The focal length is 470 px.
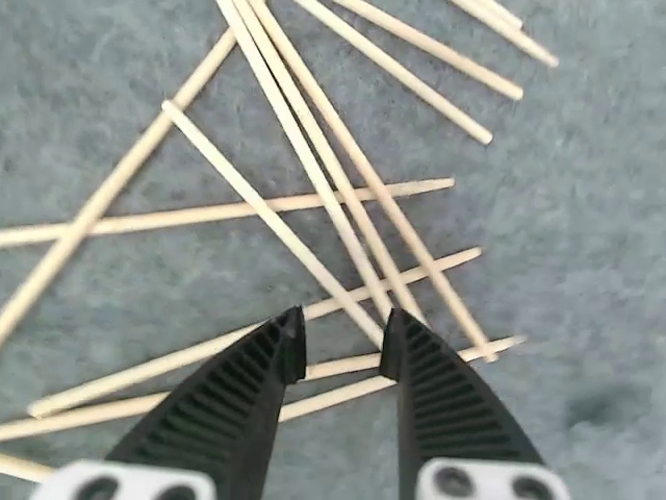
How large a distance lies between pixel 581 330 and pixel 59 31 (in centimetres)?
27.4

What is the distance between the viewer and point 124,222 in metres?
0.18

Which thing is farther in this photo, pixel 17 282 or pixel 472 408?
pixel 17 282

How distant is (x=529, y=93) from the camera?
24.3cm

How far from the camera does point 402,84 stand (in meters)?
0.22

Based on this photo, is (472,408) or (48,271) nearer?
(472,408)

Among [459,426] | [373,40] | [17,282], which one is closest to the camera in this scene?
[459,426]

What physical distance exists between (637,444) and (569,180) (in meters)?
0.15

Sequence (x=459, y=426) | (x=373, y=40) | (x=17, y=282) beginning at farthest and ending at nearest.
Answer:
(x=373, y=40)
(x=17, y=282)
(x=459, y=426)

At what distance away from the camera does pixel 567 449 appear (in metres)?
0.24

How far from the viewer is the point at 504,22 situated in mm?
240

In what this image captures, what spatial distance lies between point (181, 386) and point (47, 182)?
12.0 cm

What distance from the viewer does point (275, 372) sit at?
10.9cm

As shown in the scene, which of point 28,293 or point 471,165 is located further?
point 471,165

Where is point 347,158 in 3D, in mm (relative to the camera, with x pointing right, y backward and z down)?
(9, -213, -39)

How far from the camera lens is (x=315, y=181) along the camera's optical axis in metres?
0.20

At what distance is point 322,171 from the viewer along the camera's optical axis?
0.21m

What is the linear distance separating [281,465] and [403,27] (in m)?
0.20

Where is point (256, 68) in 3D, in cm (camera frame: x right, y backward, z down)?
(-3.0, -19.7, -7.3)

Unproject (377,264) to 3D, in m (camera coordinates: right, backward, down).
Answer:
(0.022, -0.212, 0.009)

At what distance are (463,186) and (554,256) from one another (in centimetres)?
6.3

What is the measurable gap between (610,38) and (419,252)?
16.8 cm

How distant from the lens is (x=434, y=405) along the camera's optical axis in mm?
94
